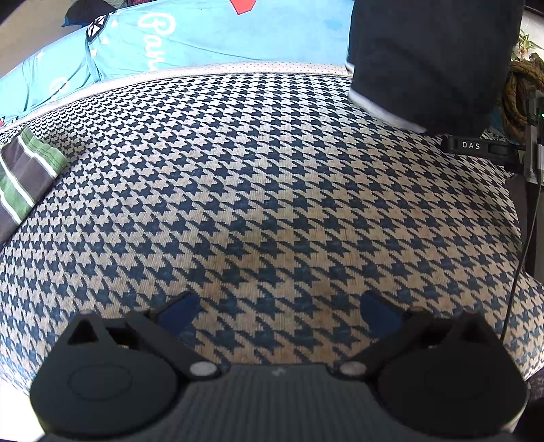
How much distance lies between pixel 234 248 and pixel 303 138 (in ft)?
0.52

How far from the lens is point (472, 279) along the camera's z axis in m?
0.17

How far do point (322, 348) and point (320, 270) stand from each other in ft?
0.18

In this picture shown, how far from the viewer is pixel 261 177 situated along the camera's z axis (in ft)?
0.78

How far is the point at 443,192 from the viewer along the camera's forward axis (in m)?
0.23

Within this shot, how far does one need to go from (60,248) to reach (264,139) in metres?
0.25

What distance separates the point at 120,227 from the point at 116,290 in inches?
2.51

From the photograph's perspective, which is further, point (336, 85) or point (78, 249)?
point (336, 85)

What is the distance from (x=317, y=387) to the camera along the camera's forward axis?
0.05m

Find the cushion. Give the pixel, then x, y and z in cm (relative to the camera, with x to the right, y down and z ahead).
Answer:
(258, 190), at (-1.7, -3.9, 22.6)

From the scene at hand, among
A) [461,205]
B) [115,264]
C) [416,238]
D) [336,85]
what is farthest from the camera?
[336,85]

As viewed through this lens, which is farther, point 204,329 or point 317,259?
point 317,259

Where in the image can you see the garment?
(432, 58)

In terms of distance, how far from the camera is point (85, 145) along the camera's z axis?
277 millimetres

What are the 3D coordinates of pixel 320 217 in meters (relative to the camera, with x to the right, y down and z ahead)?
(0.035, -0.015, 0.209)

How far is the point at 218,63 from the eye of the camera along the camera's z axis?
0.41m

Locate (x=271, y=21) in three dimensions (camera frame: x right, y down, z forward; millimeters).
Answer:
(-13, -410, 360)

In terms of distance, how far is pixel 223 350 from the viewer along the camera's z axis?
5.74 inches

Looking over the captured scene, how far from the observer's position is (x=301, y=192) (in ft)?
0.74
